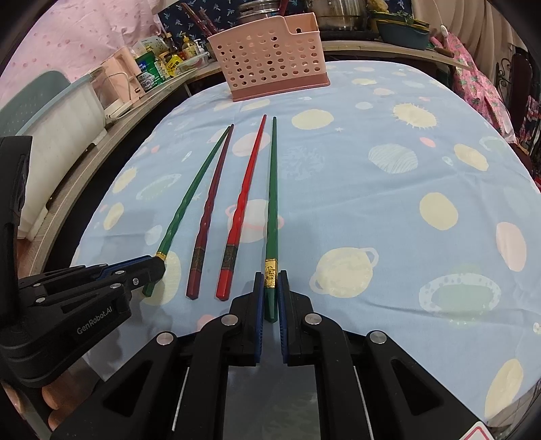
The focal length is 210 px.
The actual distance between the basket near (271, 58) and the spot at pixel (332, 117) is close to 7 inches.
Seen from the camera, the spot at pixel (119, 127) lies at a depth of 14 inches.
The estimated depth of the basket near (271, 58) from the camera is 10 inches.
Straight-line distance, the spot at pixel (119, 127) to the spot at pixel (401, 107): 22 inches.
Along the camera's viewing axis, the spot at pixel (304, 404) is 3 inches out.
